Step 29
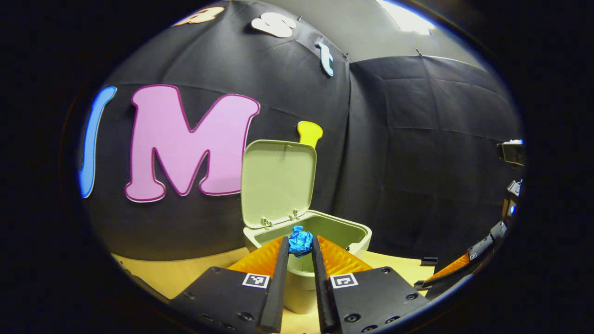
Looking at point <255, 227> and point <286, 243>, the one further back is point <255, 227>.
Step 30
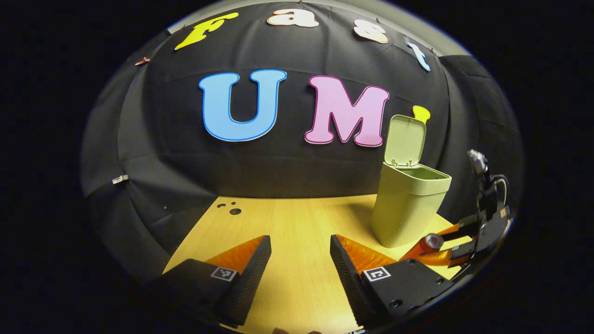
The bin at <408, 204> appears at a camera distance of 0.292 m.
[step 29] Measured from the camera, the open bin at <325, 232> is 0.332 m away.
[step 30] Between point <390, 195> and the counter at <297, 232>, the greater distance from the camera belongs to the counter at <297, 232>.
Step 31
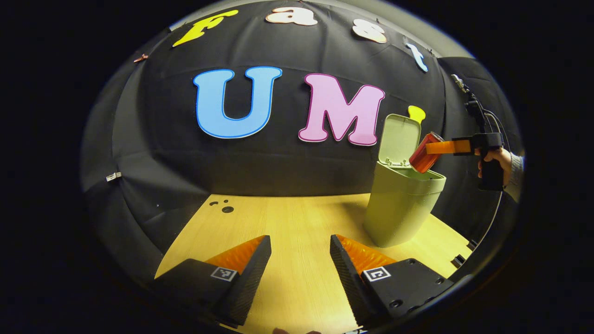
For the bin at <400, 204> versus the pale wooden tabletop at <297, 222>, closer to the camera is the bin.
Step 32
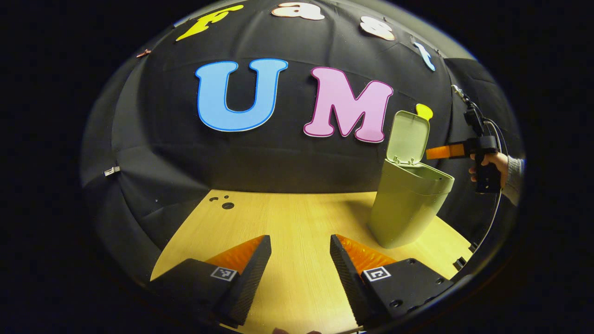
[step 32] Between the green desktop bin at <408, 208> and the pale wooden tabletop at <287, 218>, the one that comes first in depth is the green desktop bin.
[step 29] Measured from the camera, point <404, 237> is 0.638 m away.
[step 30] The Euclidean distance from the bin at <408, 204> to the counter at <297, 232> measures 0.359 m.
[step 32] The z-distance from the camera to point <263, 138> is 0.486 m.
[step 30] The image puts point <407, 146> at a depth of 0.430 m.
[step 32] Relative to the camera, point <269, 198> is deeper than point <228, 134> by 0.160 m.
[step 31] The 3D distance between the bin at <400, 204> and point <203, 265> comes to 0.406 m.
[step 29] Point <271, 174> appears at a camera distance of 0.287 m.
